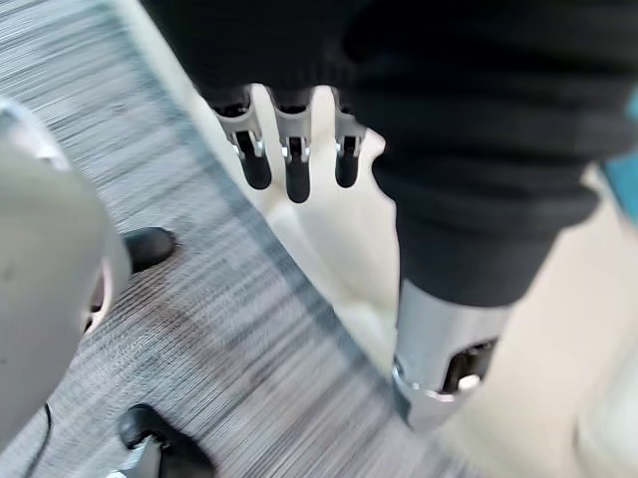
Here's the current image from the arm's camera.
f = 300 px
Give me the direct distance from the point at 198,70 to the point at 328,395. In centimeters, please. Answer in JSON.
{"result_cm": 65.4}
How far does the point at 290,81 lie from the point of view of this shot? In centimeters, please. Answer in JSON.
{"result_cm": 6.6}
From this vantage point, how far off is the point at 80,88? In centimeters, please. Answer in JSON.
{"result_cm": 56.4}
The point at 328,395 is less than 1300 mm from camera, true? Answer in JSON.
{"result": true}
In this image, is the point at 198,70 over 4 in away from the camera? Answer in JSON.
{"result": false}
